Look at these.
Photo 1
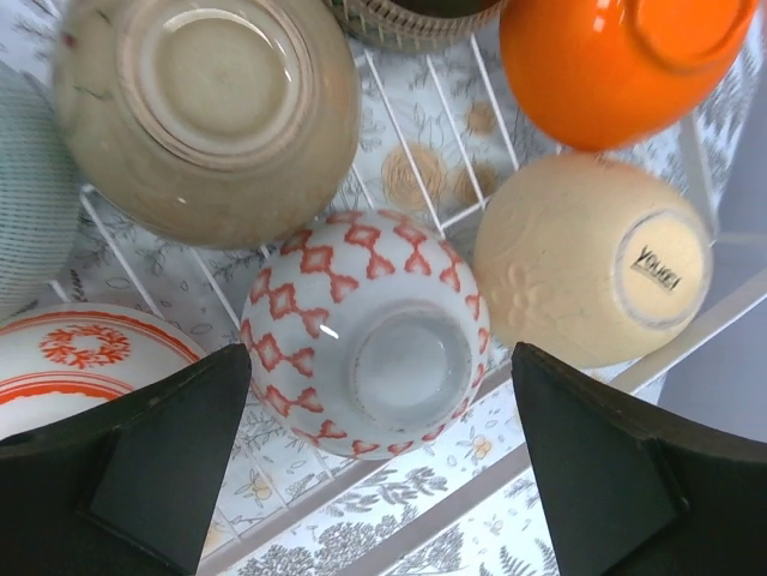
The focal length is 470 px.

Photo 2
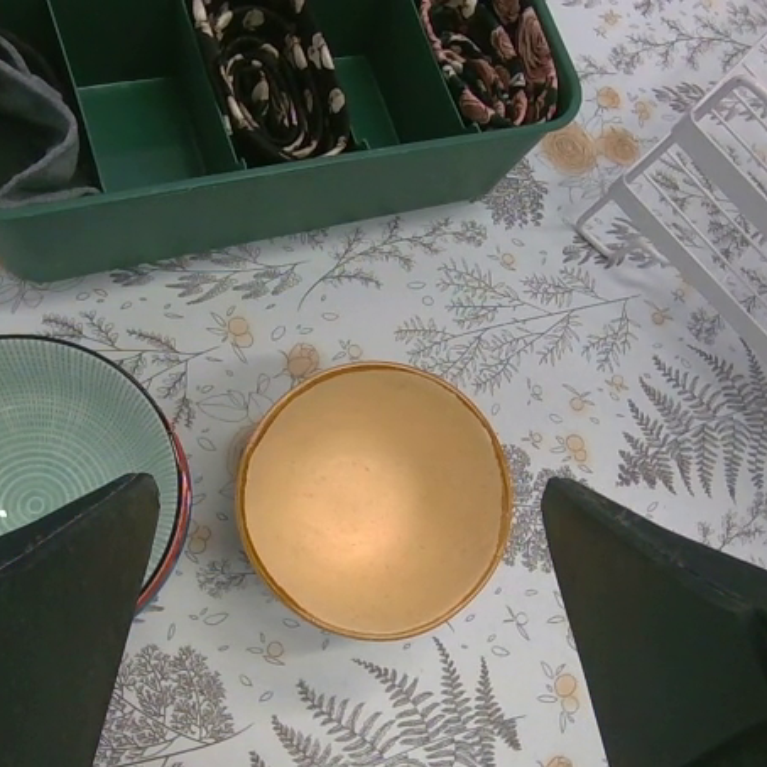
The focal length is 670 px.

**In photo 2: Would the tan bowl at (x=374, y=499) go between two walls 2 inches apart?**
no

